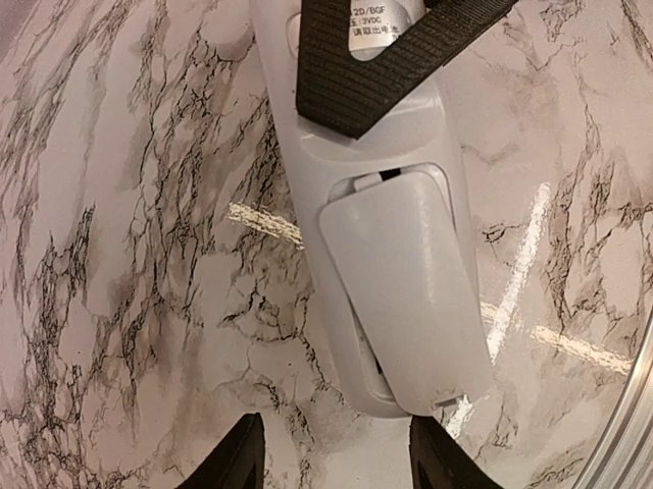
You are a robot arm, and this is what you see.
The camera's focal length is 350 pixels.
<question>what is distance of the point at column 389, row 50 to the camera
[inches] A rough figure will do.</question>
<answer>The depth is 2 inches.</answer>
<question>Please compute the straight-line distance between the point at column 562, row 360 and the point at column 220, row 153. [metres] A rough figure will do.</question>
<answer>Roughly 0.24 metres.</answer>
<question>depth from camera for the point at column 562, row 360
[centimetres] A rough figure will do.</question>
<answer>16 centimetres.</answer>
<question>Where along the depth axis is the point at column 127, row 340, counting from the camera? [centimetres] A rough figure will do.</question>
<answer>Roughly 20 centimetres from the viewpoint.</answer>
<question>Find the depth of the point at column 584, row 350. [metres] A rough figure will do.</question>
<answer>About 0.16 metres from the camera.</answer>
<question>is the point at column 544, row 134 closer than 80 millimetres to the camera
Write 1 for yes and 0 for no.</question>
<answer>0</answer>
